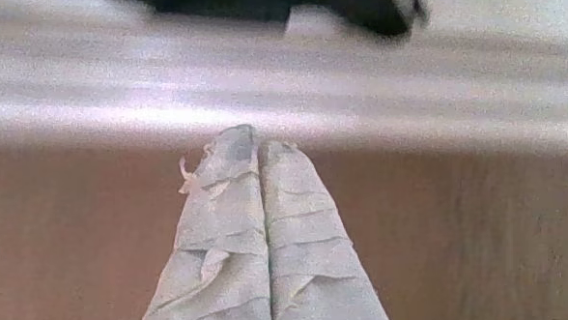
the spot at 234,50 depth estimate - 59 centimetres
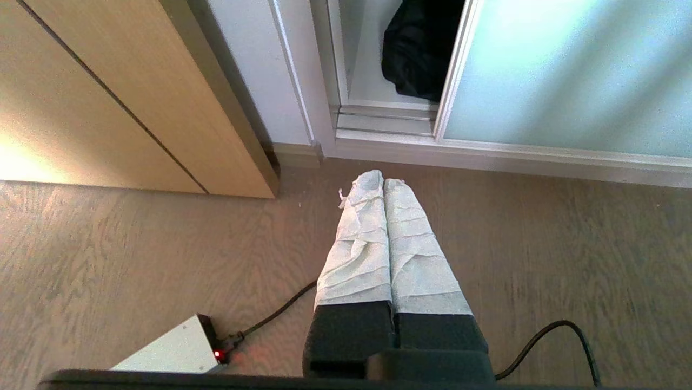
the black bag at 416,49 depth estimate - 73 centimetres
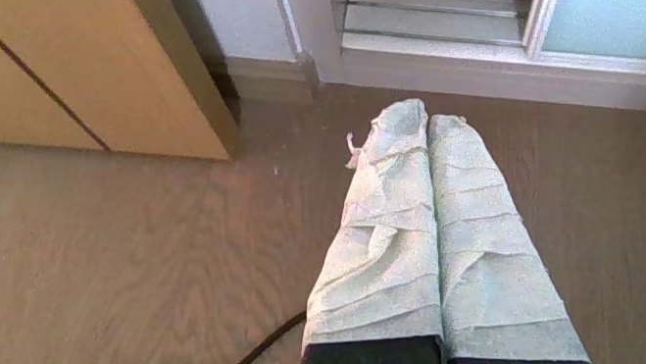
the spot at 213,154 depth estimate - 77 centimetres
